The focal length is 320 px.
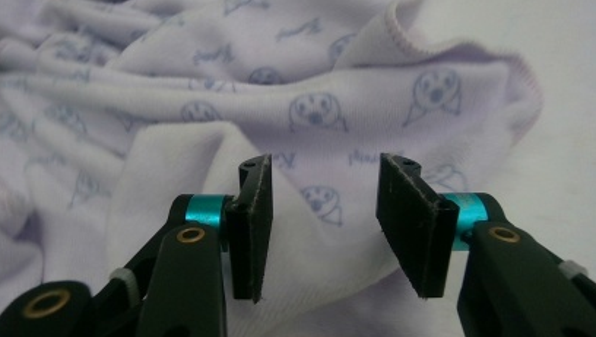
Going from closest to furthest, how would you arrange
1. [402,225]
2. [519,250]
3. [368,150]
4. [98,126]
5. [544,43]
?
[519,250], [402,225], [368,150], [98,126], [544,43]

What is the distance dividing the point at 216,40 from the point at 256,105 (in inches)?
2.40

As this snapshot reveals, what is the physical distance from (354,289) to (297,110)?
91mm

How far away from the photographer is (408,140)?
16.0 cm

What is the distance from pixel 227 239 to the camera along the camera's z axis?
0.076 m

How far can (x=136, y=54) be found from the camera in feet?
0.627

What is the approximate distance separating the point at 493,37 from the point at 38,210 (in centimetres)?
29.1

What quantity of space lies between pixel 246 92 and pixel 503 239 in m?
0.138

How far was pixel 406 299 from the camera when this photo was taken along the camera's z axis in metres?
0.123

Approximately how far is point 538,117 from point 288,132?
130mm

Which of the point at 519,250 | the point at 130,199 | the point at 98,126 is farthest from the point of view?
the point at 98,126

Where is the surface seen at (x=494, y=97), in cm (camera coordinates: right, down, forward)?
(9.6, -3.5, 15.5)

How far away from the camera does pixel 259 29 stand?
0.621 feet

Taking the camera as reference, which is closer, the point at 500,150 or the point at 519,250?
the point at 519,250

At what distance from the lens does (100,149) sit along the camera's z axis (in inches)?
6.88

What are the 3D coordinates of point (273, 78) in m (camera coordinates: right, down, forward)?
(-0.014, -0.052, 0.183)

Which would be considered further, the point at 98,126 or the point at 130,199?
the point at 98,126

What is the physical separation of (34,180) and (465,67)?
0.234 meters

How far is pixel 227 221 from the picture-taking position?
0.073 metres

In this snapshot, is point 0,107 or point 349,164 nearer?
point 349,164

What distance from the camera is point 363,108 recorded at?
156 mm

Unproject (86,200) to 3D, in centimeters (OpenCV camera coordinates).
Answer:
(-10.9, 1.7, 16.1)

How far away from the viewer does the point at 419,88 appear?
15.5 cm
